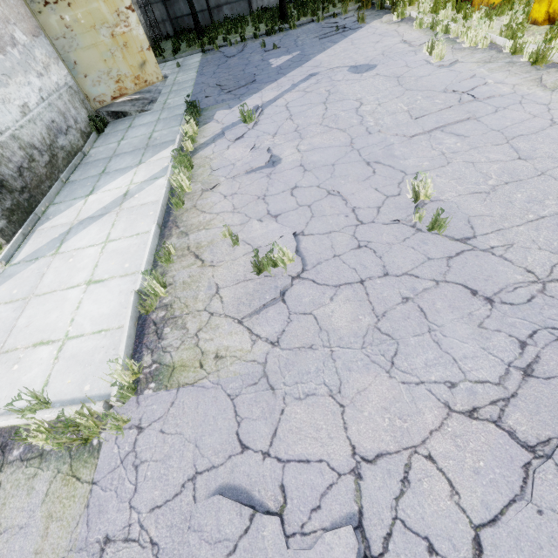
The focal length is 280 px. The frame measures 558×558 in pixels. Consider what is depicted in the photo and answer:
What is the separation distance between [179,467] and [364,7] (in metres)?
19.5

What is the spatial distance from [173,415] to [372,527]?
6.54 feet

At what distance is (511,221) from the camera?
3.63m

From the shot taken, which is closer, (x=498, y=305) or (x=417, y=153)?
(x=498, y=305)

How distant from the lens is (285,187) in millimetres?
5133

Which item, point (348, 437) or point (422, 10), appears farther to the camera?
point (422, 10)

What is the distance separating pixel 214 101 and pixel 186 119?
8.30 ft

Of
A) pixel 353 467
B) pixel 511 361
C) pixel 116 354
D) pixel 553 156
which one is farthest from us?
pixel 553 156

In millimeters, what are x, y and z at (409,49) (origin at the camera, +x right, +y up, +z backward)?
(4092, 7212, -8758)

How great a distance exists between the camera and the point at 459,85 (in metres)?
6.37

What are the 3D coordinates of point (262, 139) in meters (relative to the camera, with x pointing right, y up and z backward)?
(-0.38, 3.33, -6.64)

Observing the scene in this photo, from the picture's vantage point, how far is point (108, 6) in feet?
28.5

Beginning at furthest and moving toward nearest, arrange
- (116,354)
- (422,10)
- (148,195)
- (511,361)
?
(422,10)
(148,195)
(116,354)
(511,361)

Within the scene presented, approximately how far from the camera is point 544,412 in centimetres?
230

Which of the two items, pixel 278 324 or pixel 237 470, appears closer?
pixel 237 470

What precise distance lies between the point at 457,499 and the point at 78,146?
11.3 meters

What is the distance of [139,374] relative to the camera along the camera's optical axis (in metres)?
3.22

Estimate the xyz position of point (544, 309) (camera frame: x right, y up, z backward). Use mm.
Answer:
(2700, -306, -2838)

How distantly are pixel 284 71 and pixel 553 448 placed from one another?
11.7 m

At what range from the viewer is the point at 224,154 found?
6348 millimetres

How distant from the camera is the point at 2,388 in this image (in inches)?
137

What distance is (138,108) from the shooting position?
9930mm

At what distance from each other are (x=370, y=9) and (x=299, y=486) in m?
19.2
